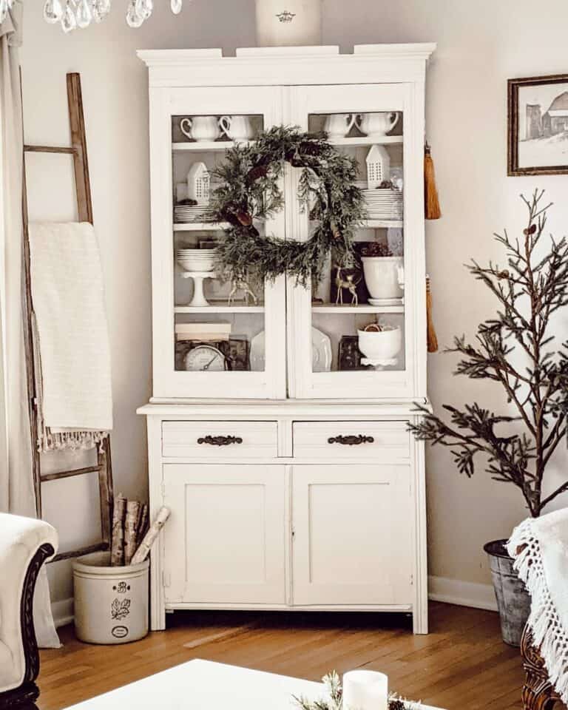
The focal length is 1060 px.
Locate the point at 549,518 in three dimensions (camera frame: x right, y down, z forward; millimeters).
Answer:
(691, 425, 2758)

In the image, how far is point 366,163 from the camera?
407cm

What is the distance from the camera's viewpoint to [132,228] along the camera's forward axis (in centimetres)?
437

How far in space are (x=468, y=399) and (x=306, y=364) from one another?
0.72 meters

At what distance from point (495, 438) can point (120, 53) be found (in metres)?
2.14

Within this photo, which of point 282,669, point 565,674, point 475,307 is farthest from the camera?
point 475,307

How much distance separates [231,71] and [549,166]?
1.27 metres

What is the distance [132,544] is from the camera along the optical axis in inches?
159

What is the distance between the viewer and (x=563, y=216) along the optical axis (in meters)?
4.07

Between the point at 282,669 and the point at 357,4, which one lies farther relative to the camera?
the point at 357,4

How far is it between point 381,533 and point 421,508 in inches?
7.0

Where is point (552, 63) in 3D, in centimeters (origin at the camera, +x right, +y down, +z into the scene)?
(103, -111, 405)

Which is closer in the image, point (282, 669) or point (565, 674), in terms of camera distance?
point (565, 674)

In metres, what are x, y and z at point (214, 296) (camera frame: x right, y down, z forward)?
(-0.27, -0.23, 4.15)

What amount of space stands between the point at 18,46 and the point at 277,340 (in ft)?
4.66

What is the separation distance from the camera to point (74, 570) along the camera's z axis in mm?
3994

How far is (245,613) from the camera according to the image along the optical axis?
13.8 feet

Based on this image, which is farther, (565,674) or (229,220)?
(229,220)

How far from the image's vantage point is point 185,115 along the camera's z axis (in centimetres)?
409

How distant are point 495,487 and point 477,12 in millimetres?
1900

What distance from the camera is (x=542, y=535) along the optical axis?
106 inches

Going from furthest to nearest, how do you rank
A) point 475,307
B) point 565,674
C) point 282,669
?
point 475,307
point 282,669
point 565,674

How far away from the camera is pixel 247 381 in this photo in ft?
13.5
